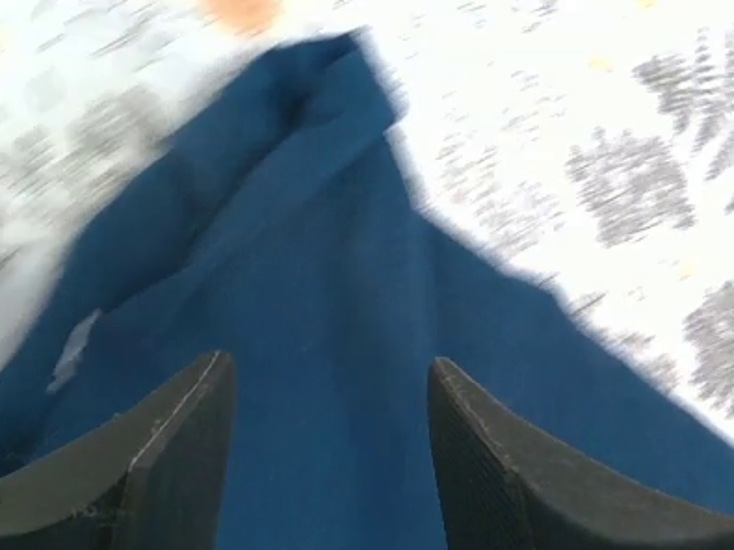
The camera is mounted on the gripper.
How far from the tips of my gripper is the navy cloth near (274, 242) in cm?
Estimated at 9.0 centimeters.

